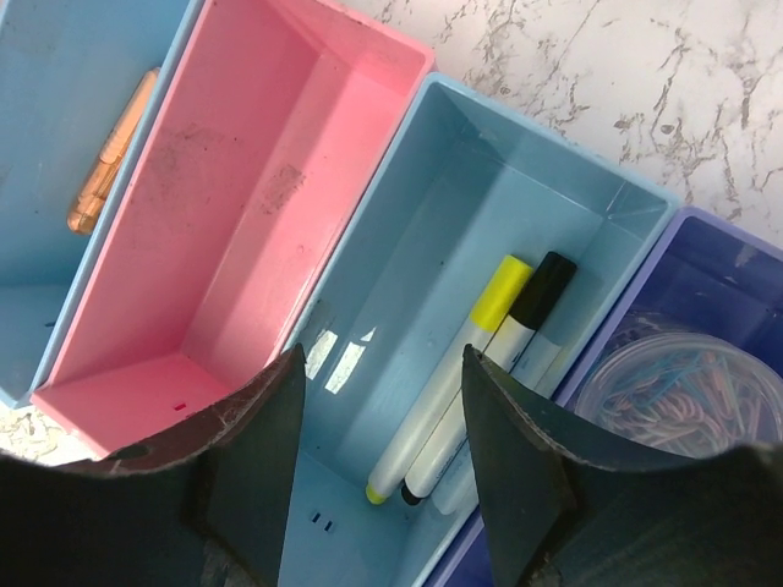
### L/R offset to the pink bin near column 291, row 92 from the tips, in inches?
left by 1.5

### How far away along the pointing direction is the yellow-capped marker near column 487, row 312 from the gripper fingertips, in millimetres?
36

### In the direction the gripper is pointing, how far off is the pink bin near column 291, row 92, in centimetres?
11.7

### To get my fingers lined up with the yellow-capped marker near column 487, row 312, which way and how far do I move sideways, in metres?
right by 0.041

